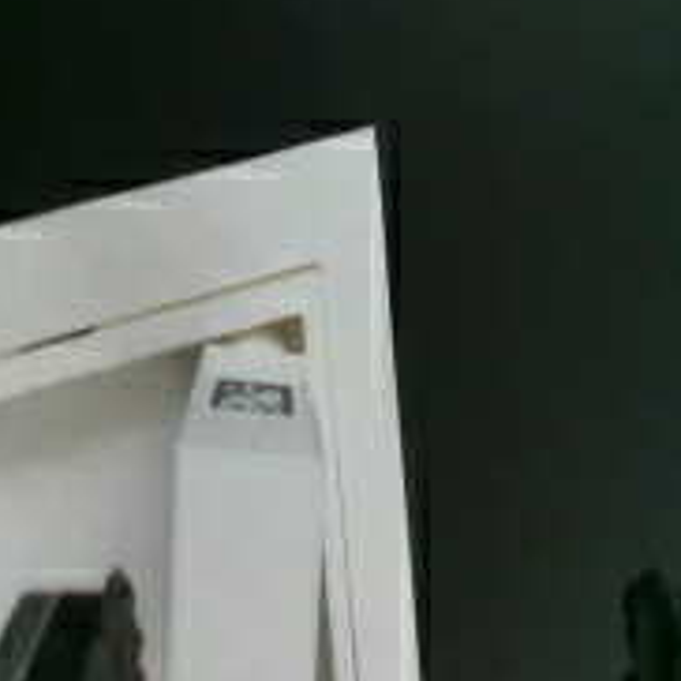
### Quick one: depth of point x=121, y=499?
210 mm

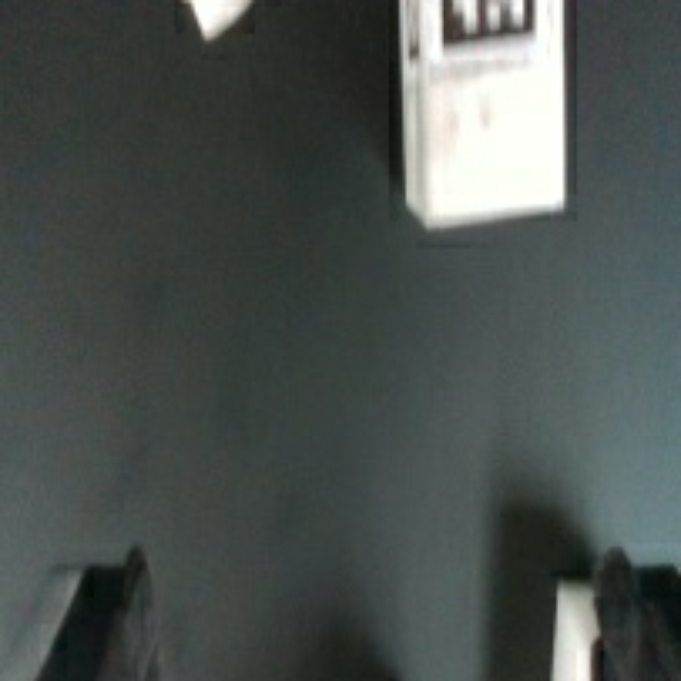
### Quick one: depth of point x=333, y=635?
163 mm

